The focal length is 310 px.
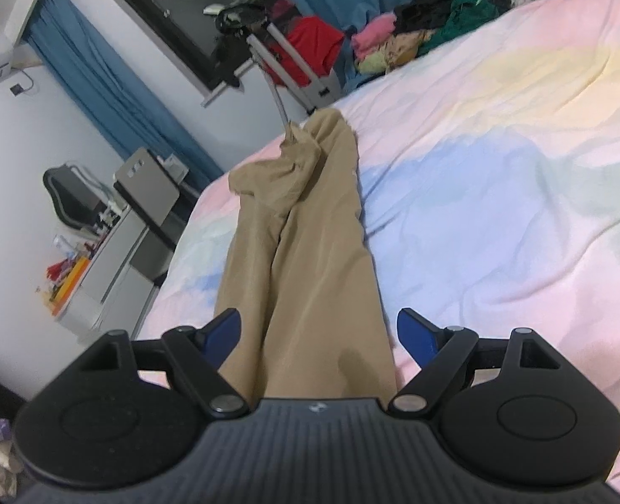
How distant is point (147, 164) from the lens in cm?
136.2

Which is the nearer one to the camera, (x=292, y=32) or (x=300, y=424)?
(x=300, y=424)

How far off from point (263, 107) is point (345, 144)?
1.398m

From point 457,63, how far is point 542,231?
0.375 m

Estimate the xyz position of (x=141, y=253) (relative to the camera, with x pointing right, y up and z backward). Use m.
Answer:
(-0.806, -0.013, -1.342)

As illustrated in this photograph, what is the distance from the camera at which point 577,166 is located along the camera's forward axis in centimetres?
18.6

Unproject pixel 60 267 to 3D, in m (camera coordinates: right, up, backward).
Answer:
(-1.197, -0.086, -1.137)

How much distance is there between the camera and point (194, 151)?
5.901 ft

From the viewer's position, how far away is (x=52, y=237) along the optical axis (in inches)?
48.24

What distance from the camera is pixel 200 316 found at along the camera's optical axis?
16.66 inches

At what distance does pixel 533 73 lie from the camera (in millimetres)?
276

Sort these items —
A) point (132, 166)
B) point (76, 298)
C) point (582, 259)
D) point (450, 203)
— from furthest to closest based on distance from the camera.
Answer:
point (132, 166) → point (76, 298) → point (450, 203) → point (582, 259)

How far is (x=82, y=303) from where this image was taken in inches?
38.90

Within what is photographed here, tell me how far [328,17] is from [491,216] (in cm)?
140.4

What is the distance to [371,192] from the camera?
0.340 m

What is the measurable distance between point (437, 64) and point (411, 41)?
644 millimetres

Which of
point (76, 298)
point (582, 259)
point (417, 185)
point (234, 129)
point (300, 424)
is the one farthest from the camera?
point (234, 129)

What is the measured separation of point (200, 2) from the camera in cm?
127.1

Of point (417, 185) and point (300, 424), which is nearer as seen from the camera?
point (300, 424)

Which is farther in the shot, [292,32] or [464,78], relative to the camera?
[292,32]

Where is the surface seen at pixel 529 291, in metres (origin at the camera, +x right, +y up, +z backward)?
(0.146, -0.028, -0.170)

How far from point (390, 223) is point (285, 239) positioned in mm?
127

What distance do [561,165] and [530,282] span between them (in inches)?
4.77
